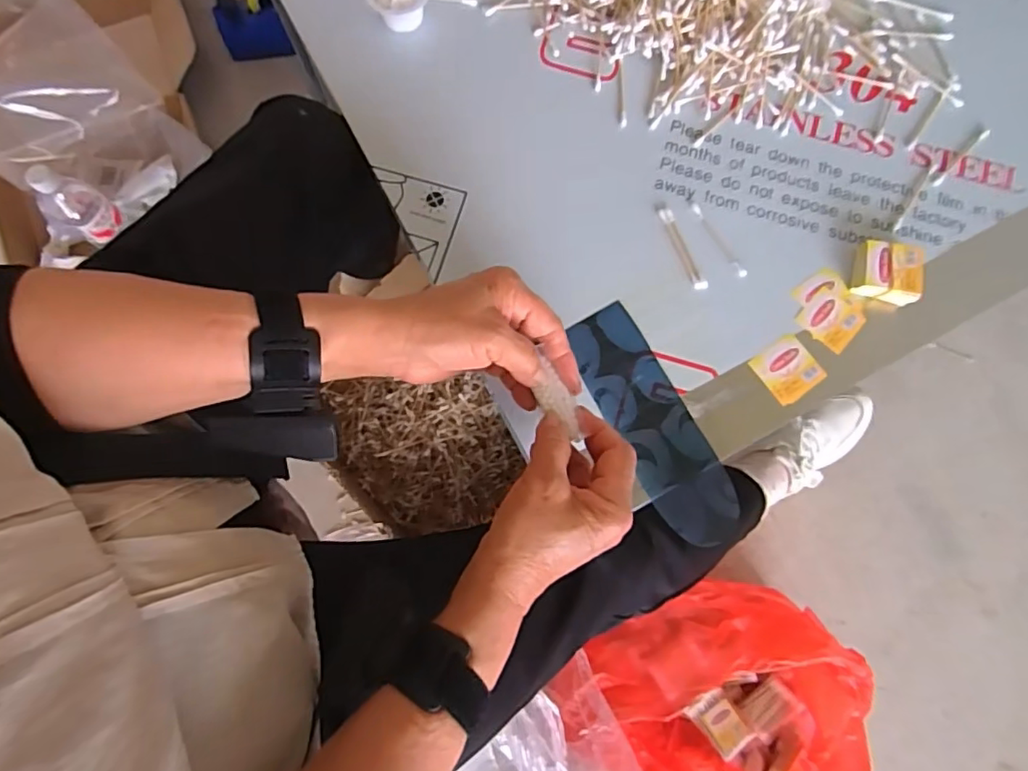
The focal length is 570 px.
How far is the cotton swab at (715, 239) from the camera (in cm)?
46.8
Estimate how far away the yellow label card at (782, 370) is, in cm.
44.9
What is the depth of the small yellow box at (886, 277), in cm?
45.7
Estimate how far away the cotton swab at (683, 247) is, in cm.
46.7
